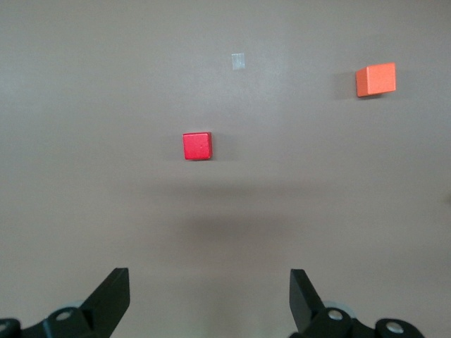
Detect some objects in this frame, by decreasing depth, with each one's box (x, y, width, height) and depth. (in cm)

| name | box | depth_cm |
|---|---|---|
| clear tape piece | [232, 53, 13, 17] | 53.1 |
| red cube | [183, 132, 30, 29] | 52.5 |
| orange block | [356, 63, 40, 34] | 48.1 |

